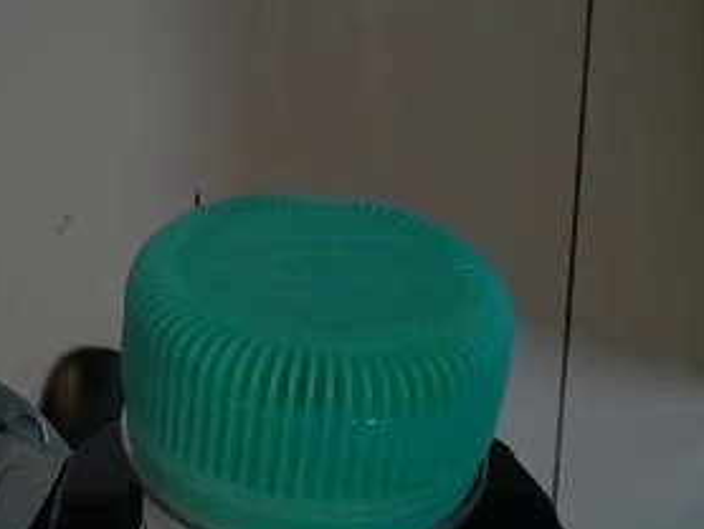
**Checking: how far is the green cap at [315, 406] from my camera right now?**
6.6 centimeters

**Give an estimate of the distance between the green cap at [315, 406] and pixel [105, 522].**
2.3 centimeters

**What's the z-distance of pixel [563, 261] from the camera?**
68.7 centimeters

**Depth difference? pixel [586, 41] vs. pixel [170, 497].**
61.4 centimeters

**what depth is pixel [21, 26] at**
63.0 centimeters

**How far from the camera would you say pixel [568, 259] is?**
68.8 centimeters

**Using depth, how far is pixel [568, 259] from pixel [170, 497]?**
63.3 centimeters

